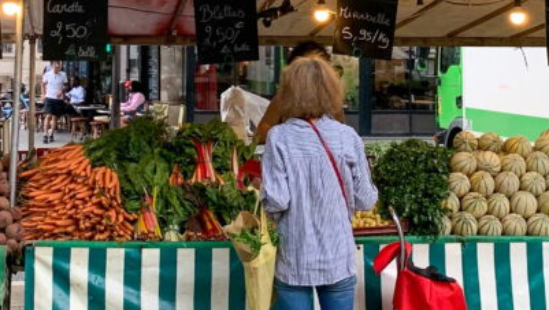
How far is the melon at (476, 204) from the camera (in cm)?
543.0
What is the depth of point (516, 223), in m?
5.402
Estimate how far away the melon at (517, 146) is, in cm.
595.3
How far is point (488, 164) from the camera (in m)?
5.695
